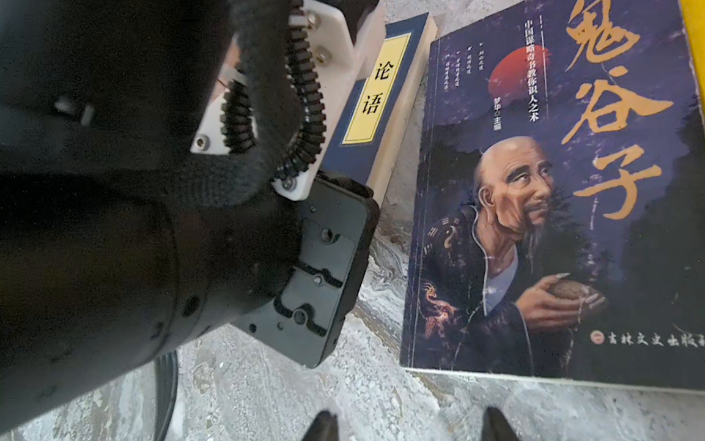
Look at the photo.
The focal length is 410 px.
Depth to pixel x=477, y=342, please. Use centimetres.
Somewhere near 19.4 centimetres.
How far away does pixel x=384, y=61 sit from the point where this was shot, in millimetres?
I'd say 312 millimetres.
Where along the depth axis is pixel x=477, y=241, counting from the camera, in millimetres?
Close to 213 millimetres.
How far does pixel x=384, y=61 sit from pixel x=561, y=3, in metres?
I'd say 0.132 metres.
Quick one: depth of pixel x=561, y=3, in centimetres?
Somewhere near 22.6 centimetres.
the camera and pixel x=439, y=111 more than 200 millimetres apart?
yes
